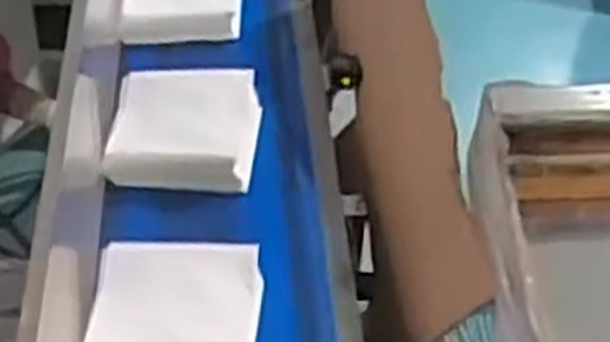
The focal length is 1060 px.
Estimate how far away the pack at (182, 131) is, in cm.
71.3
